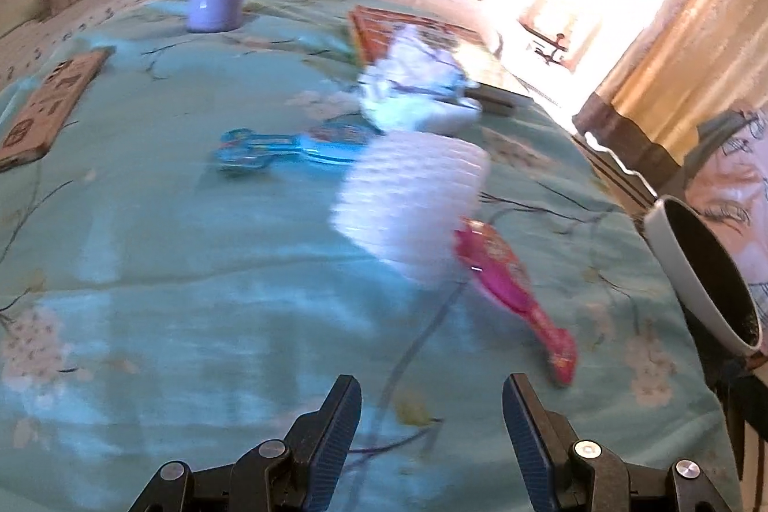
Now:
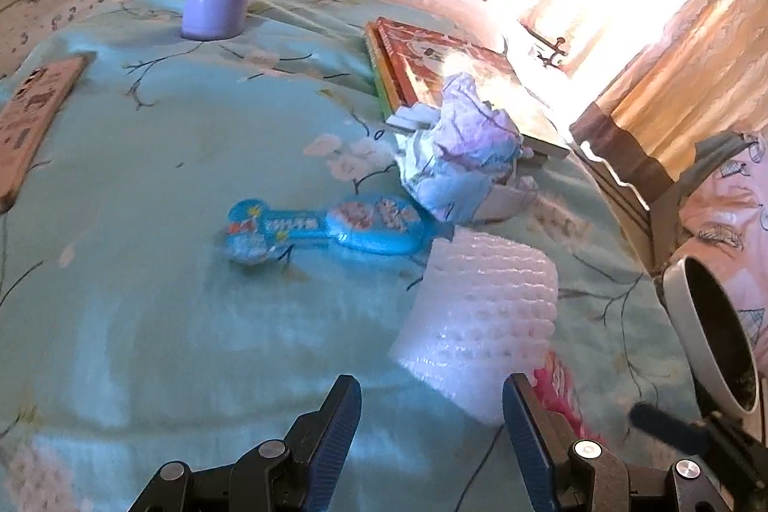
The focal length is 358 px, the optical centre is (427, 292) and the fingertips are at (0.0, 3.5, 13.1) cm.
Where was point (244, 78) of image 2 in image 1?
[239, 55]
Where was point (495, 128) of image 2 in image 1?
[438, 63]
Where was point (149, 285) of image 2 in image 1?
[154, 188]
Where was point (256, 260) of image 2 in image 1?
[237, 163]
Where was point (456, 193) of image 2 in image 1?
[404, 112]
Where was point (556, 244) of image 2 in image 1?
[517, 171]
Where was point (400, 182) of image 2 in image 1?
[362, 115]
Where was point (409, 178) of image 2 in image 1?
[368, 109]
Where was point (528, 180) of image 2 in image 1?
[467, 100]
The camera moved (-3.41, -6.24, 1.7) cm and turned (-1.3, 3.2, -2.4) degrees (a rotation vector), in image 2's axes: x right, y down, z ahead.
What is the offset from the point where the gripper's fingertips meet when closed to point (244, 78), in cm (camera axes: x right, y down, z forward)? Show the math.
Same point in image 1: (239, 55)
Lens distortion: too large to triangulate
Depth by eye ≈ 18.8 cm
Right of the camera ≈ -12.5 cm
Down from the camera ≈ -14.5 cm
From the fingertips = (right, down, depth) − fingertips = (-12.5, -14.5, 18.8) − (0.0, 3.5, 13.1) = (-12.5, -18.0, 5.7) cm
Between the fingers? no
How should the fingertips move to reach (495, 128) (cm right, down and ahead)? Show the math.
Same point in image 1: (438, 63)
Lens distortion: too large to triangulate
Depth by eye ≈ 17.4 cm
Right of the camera ≈ 3.6 cm
Down from the camera ≈ -8.7 cm
From the fingertips = (right, down, depth) − fingertips = (3.6, -8.7, 17.4) − (0.0, 3.5, 13.1) = (3.6, -12.2, 4.3) cm
Between the fingers? no
